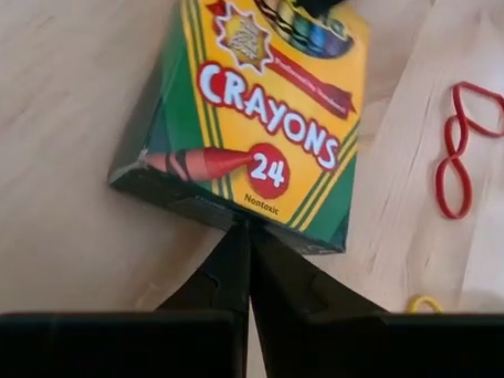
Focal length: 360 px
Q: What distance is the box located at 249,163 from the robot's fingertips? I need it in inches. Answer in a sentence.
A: From the end effector fingertips to the box located at 249,163 it is 1.1in.
